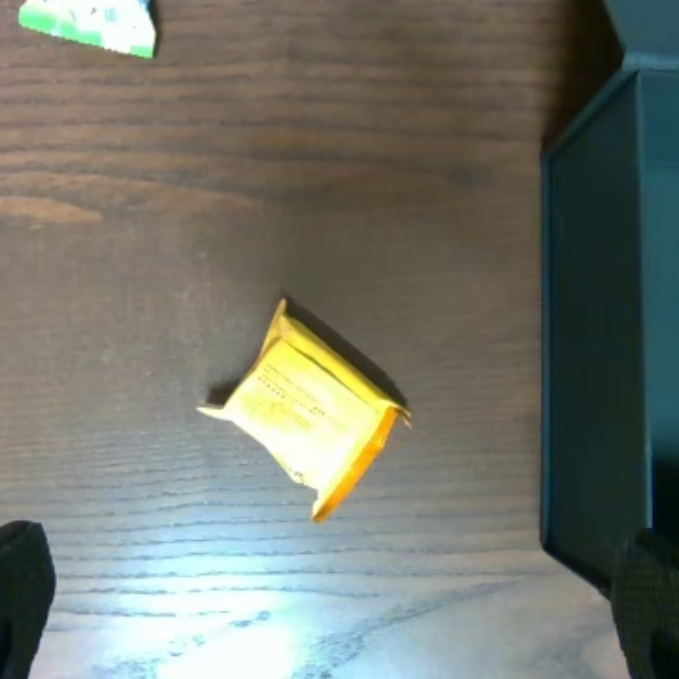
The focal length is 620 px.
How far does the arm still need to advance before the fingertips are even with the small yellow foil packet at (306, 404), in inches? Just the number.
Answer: 5.5
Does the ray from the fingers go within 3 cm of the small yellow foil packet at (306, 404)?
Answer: No
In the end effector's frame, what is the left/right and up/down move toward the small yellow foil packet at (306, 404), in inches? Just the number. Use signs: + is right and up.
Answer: -0.3, -2.4
